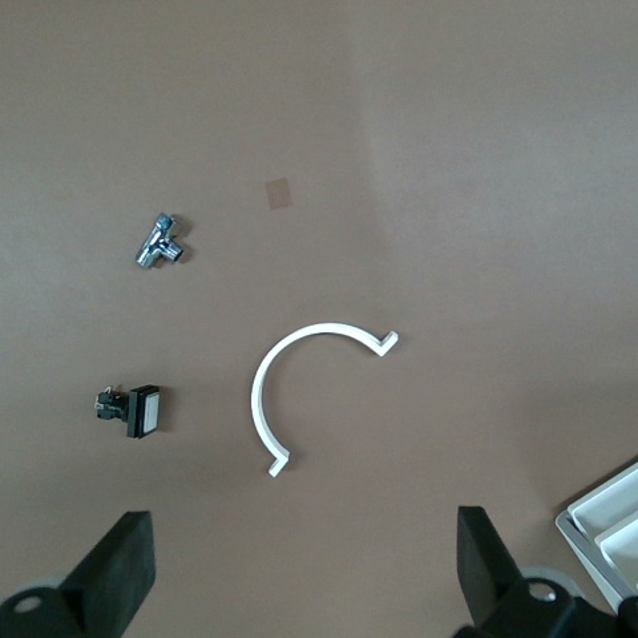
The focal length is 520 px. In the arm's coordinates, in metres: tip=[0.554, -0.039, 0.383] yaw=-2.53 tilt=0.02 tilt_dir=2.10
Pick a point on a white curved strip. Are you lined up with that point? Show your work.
White curved strip: pixel (379, 346)
Going straight down, the gripper lands at: (331, 345)
Error right in the image: about 0.049 m
Error up in the image: about 0.001 m
Image right, in the arm's axes = (cos(yaw), sin(yaw)) = (cos(-2.53), sin(-2.53)) = (-0.819, -0.574)
Image up, in the arm's axes = (-sin(yaw), cos(yaw)) = (0.574, -0.819)
Move = error right * image right + error up * image up = 0.049 * (-0.819, -0.574) + 0.001 * (0.574, -0.819) = (-0.040, -0.029) m
New position = tip + move = (0.554, -0.039) + (-0.040, -0.029) = (0.514, -0.068) m
Length of the move = sqrt((-0.040)^2 + (-0.029)^2) = 0.049 m
Lined up (within 0.02 m)? 0.049 >= 0.02, so no
